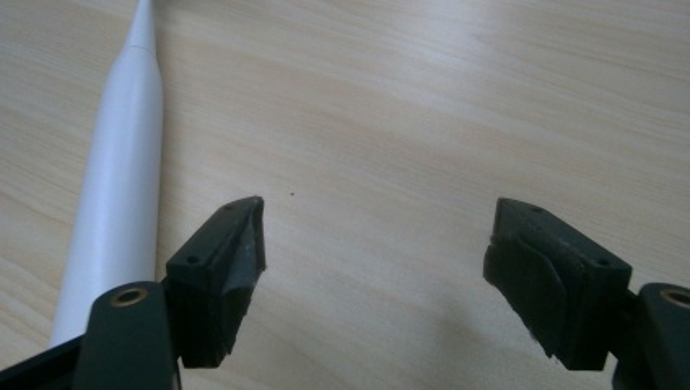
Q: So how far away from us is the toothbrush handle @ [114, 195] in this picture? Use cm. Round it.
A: About 13 cm from the camera.
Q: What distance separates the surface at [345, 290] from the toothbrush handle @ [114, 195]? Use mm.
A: Just about 91 mm.
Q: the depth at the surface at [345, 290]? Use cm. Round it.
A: 13 cm, roughly.
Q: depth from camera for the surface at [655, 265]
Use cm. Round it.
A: The camera is 13 cm from the surface at [655, 265].
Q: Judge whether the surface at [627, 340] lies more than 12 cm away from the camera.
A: No.
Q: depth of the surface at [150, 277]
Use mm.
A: Somewhere near 124 mm.
